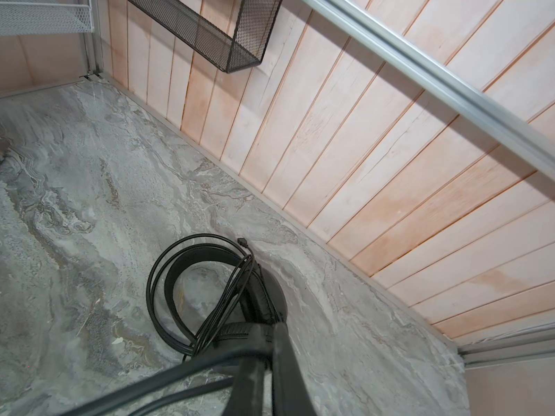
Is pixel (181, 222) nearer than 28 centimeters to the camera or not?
nope
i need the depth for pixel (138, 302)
34.9 centimeters
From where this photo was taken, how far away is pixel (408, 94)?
39.0 centimeters
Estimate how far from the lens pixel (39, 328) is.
28.6 centimeters
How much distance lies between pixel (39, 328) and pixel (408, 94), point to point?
62.0 centimeters
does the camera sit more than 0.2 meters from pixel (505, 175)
yep
